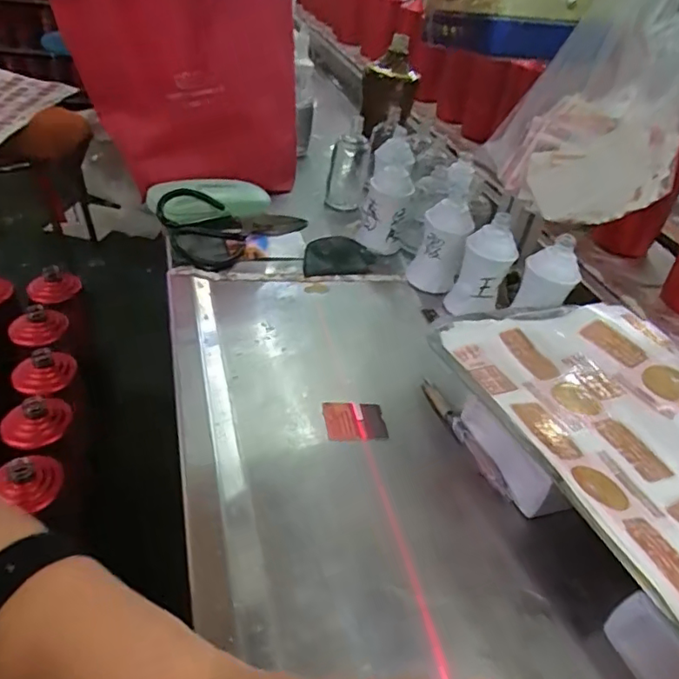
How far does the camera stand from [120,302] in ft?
5.611

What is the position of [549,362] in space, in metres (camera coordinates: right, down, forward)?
(0.187, 0.021, 0.495)

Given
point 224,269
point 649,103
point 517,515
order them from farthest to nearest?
1. point 224,269
2. point 649,103
3. point 517,515

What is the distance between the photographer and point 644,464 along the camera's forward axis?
407 mm

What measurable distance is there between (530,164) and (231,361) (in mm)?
327

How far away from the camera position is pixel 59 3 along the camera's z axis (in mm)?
652

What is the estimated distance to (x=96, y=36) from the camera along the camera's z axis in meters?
0.710

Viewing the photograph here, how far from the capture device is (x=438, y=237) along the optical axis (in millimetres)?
620

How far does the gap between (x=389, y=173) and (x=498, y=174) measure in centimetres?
17.4

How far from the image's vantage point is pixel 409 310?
0.630 metres

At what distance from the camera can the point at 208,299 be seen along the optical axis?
56.1 cm

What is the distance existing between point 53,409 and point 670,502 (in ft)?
2.187

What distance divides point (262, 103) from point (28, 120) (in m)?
0.860

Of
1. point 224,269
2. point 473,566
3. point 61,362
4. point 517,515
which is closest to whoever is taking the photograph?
point 473,566

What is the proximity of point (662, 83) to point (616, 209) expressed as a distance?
12.8 centimetres

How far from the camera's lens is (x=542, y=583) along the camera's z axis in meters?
0.381

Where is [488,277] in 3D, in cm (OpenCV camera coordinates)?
(15.8, -6.6, 58.9)

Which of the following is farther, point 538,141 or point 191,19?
point 191,19

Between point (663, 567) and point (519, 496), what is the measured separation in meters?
0.108

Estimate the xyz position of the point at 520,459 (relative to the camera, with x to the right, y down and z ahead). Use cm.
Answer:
(13.7, 9.1, 42.0)

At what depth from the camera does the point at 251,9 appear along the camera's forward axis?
67.2 centimetres

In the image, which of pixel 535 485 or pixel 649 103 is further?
pixel 649 103

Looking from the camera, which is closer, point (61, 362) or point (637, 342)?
point (637, 342)
